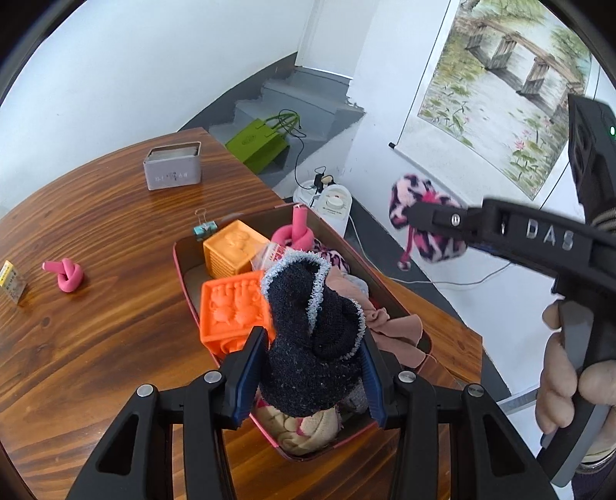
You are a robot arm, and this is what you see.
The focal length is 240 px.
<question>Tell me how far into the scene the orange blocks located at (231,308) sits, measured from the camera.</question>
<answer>about 16.1 centimeters</answer>
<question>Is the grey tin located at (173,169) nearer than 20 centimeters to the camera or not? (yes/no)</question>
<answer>no</answer>
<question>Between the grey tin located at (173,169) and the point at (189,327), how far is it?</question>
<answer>about 29.2 centimeters</answer>
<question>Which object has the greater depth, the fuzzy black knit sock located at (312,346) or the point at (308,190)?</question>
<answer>the point at (308,190)</answer>
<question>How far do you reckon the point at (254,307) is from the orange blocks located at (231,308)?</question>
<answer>about 1.7 centimeters</answer>
